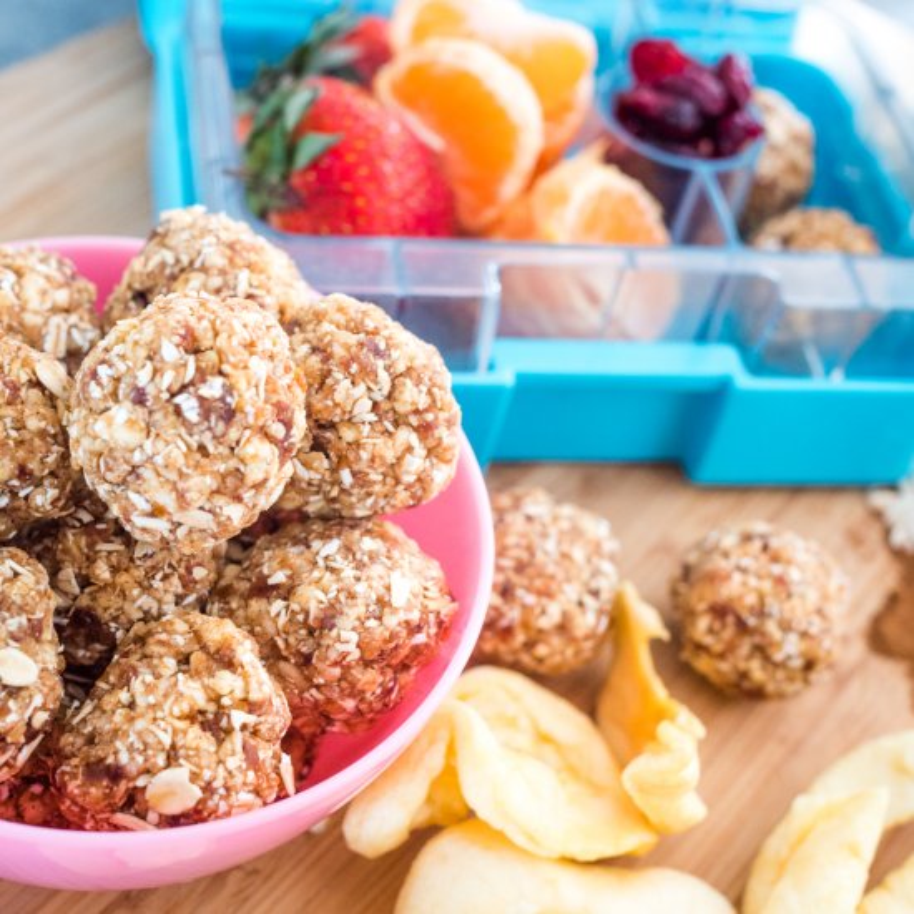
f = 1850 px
pixel column 602, row 692 depth estimate	35.2cm.
proximity winner pixel column 426, row 760 vs pixel column 260, row 140	Pixel column 426, row 760.
the strawberry at column 343, row 165 z distance from camera	38.3cm.
measured depth of pixel column 625, row 476	40.0cm.
Distance (the strawberry at column 343, row 165, pixel column 260, row 140)	1.8cm.
